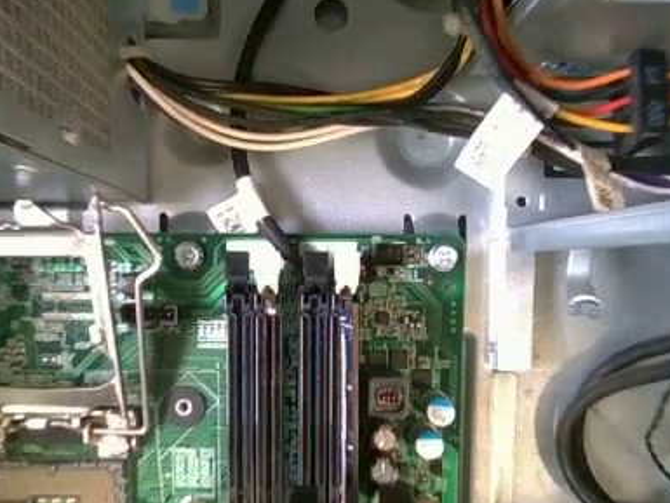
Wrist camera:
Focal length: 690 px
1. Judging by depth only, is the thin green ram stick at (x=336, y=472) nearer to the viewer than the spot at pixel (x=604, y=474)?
Yes.
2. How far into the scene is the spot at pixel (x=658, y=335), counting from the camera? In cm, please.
21.5
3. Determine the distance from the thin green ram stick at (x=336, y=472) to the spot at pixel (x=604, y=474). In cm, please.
9.4
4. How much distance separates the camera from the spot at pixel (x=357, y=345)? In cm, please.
18.6
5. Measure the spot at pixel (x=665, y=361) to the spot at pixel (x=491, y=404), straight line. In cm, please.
5.3
